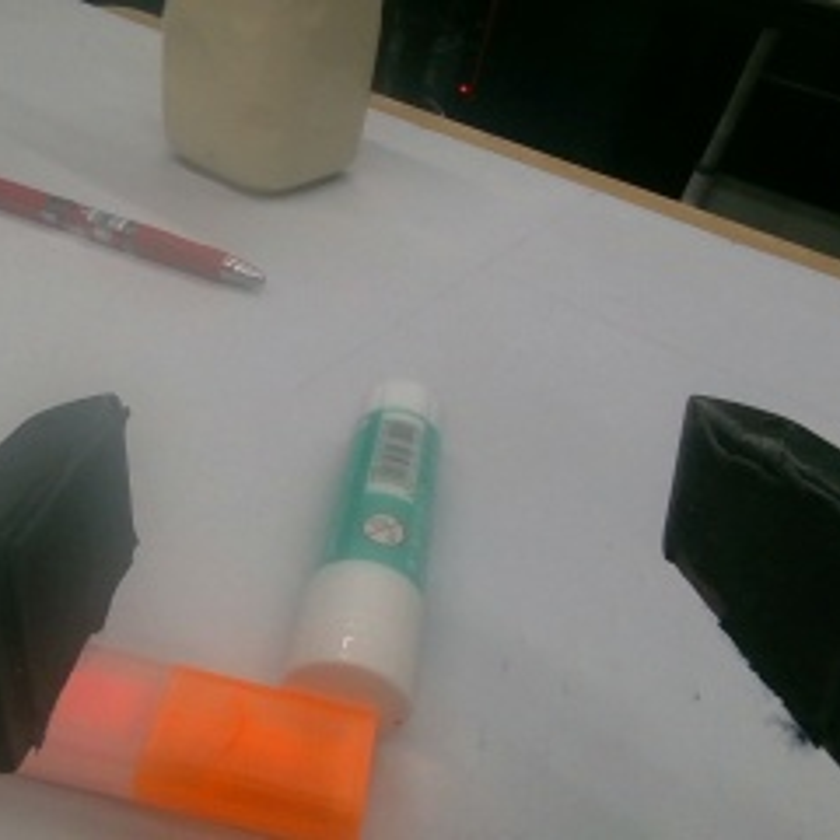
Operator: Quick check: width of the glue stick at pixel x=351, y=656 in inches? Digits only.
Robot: 0.8
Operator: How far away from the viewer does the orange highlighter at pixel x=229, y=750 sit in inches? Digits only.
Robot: 5.2
